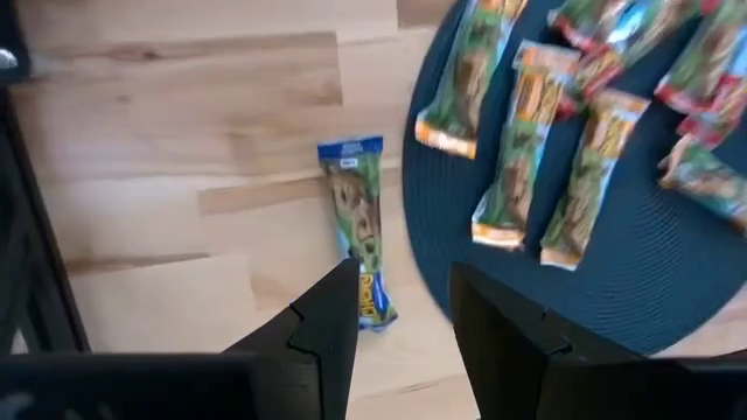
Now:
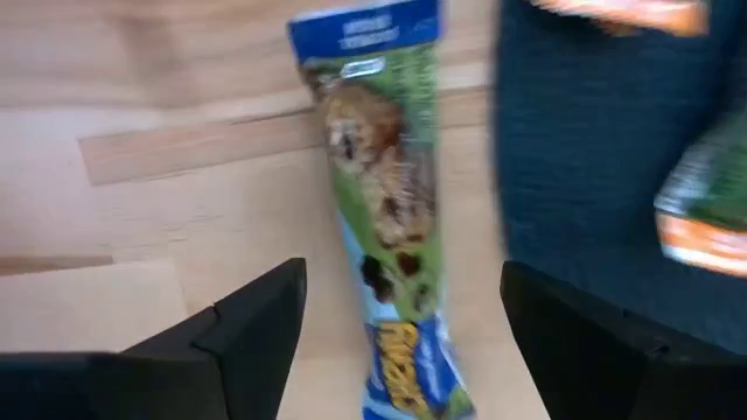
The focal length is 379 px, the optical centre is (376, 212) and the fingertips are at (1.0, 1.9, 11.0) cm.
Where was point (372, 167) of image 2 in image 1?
[355, 207]
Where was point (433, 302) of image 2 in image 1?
[379, 264]
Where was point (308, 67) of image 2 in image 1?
[323, 160]
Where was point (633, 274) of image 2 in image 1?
[462, 249]
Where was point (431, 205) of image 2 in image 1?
[378, 222]
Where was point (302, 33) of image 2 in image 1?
[323, 148]
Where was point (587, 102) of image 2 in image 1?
[439, 179]
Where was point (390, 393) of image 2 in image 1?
[359, 308]
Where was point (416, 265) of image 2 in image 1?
[372, 248]
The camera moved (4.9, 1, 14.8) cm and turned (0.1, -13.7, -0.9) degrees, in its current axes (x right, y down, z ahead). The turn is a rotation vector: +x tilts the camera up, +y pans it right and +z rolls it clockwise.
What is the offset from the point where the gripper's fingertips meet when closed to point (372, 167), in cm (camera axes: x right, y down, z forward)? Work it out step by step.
Match in image 1: (355, 207)
Lens distortion: small
Corrected for the turn = (355, 207) rotated by (-0.1, 13.7, 0.9) degrees = (447, 208)
Parallax in x = 447 − 372 = 75 px
Pixels from centre = 447 − 376 = 71 px
Depth = (focal length × move right − pixels from centre × move ahead) / parallax = (379 × 4.9 − 71 × 14.8) / 75 = (1857.1 − 1050.8) / 75 = 806.3 / 75 = 10.8 cm
Right of the camera = (x − centre x) × depth / focal length = (372 − 376) × 10.8 / 379 = -0.1 cm
Down from the camera = (y − centre y) × depth / focal length = (167 − 212) × 10.8 / 379 = -1.3 cm
From the fingertips = (right, down, depth) − fingertips = (-0.1, -1.3, 10.8) − (1.0, 1.9, 11.0) = (-1.1, -3.2, -0.2) cm
Would the fingertips close on that exact spot? no
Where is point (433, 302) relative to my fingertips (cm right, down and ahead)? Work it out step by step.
Match in image 1: (379, 264)
Lens distortion: small
Corrected for the turn = (379, 264) rotated by (-0.1, 13.7, 0.9) degrees = (471, 267)
Parallax in x = 471 − 433 = 38 px
Pixels from centre = 471 − 376 = 95 px
Depth = (focal length × move right − pixels from centre × move ahead) / parallax = (379 × 4.9 − 95 × 14.8) / 38 = (1857.1 − 1406) / 38 = 451.1 / 38 = 11.9 cm
Right of the camera = (x − centre x) × depth / focal length = (433 − 376) × 11.9 / 379 = 1.8 cm
Down from the camera = (y − centre y) × depth / focal length = (302 − 212) × 11.9 / 379 = 2.8 cm
From the fingertips = (right, down, depth) − fingertips = (1.8, 2.8, 11.9) − (1.0, 1.9, 11.0) = (0.8, 0.9, 0.9) cm
Would the fingertips close on that exact spot? maybe
